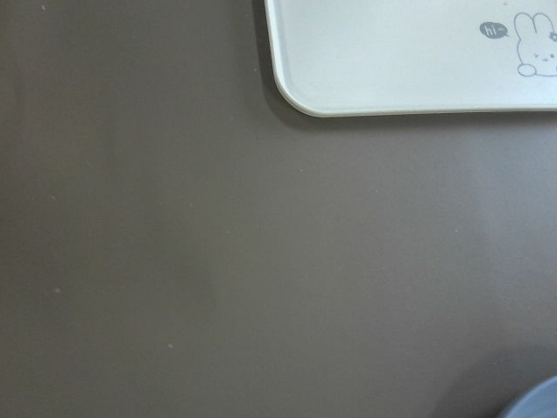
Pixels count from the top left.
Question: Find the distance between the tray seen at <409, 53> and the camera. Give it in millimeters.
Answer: 328 millimeters

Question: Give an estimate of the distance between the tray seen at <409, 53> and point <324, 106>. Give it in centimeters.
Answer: 9.1 centimeters

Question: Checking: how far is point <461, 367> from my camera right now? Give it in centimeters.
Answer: 28.3 centimeters

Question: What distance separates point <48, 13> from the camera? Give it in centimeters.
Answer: 27.9 centimeters

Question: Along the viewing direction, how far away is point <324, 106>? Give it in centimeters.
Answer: 30.0 centimeters

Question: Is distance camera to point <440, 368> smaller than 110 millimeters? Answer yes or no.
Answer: no

